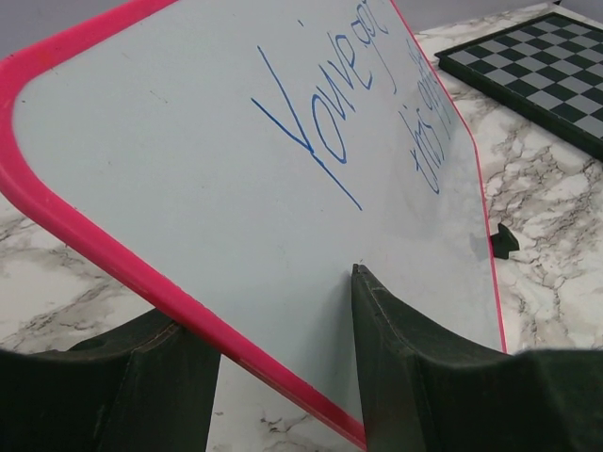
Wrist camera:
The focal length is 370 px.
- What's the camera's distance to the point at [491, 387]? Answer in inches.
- Close to 1.6 in.
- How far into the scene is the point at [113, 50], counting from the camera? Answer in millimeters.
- It's roughly 100 mm from the lens.
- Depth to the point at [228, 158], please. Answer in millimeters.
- 117 mm.
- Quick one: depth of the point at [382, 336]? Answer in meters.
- Roughly 0.081 m from the viewpoint.
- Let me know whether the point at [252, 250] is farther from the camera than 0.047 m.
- yes
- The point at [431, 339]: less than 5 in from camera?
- yes
